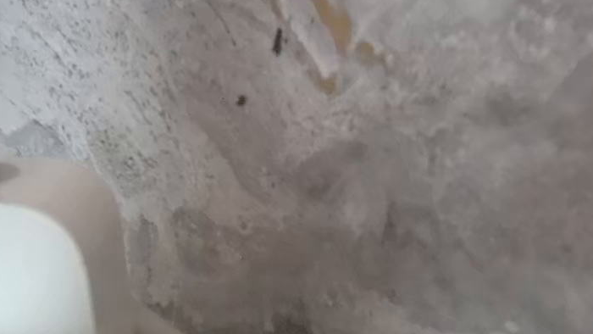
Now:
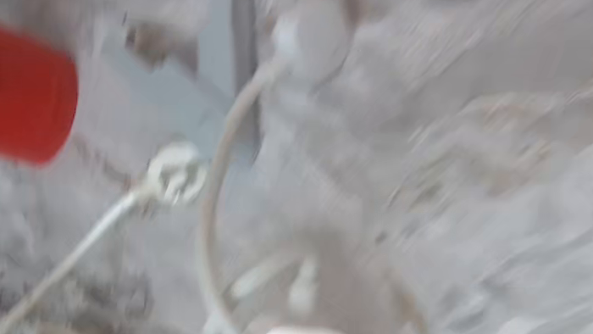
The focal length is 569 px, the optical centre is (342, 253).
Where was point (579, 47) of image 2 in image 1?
out of view
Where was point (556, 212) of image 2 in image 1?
out of view
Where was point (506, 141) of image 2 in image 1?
out of view
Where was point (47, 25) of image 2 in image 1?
out of view
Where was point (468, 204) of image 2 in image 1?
out of view
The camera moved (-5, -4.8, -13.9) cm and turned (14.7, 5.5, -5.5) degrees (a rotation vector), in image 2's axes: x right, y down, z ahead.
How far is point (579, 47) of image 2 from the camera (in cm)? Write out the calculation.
In image 1: out of view, so can't triangulate
Depth ≈ 23.0 cm
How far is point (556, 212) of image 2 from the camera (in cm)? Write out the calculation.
In image 1: out of view, so can't triangulate
Depth ≈ 22.9 cm
